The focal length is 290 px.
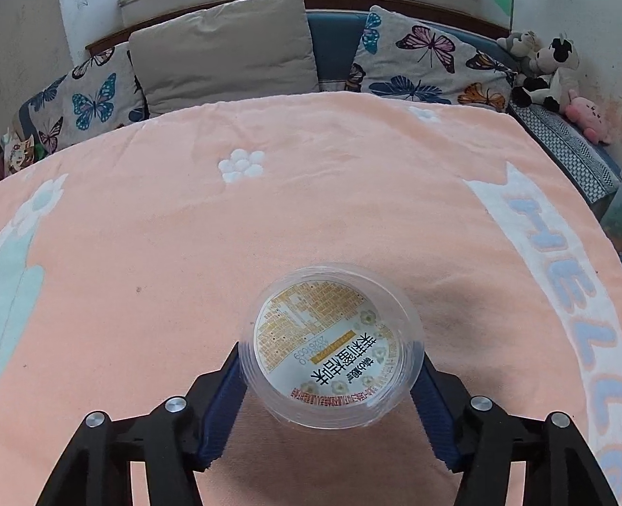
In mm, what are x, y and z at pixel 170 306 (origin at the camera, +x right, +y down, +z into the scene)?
(-79, 28, 149)

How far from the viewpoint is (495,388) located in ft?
0.380

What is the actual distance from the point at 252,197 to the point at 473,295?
15.6 centimetres

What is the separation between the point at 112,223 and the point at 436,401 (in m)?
0.236

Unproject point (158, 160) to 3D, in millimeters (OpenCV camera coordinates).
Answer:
(-142, -88, 239)

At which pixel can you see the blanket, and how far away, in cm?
[145,253], 17.2 cm

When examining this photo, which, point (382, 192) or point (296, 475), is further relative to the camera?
point (382, 192)

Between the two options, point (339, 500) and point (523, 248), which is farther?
point (523, 248)

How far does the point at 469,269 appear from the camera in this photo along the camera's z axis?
0.161 metres

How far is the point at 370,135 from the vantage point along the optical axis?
250mm

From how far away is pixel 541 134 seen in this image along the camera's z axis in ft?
2.432

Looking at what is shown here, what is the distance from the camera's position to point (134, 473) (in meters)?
0.092

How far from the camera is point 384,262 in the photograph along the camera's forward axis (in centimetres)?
16.5

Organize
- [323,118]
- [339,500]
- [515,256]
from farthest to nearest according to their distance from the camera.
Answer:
[323,118] → [515,256] → [339,500]

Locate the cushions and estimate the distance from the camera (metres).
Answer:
(427,62), 0.752 metres

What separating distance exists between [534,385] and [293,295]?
139 millimetres

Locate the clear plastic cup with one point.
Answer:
[332, 354]

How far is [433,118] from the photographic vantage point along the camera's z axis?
283mm

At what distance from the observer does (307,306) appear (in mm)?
112

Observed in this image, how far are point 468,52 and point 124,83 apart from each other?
1181mm
